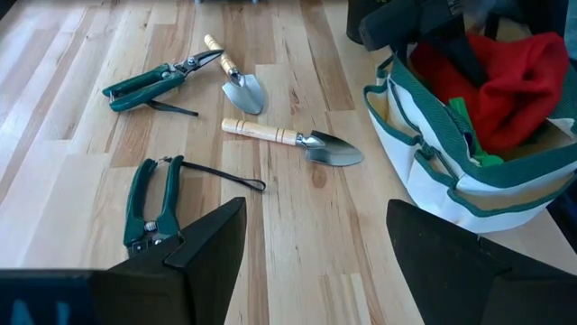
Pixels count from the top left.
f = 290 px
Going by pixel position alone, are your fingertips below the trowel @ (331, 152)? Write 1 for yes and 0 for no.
1.
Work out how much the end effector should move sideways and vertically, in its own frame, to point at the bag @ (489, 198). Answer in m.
You'd move 0.15m right and 0.05m down.
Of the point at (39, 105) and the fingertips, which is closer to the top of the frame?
The point at (39, 105) is nearer the top of the frame than the fingertips.
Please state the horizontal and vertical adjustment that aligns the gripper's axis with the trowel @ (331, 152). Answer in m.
You'd move 0.04m right and 0.05m down.
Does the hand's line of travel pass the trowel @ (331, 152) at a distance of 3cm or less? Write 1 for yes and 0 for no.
0
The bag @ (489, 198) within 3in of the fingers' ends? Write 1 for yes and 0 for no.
0
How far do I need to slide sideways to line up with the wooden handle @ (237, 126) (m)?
From here, 0.08m left.
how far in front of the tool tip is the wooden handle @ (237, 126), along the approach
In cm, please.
About 26cm, forward only.
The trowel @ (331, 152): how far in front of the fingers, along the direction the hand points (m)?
About 0.24m along the axis.
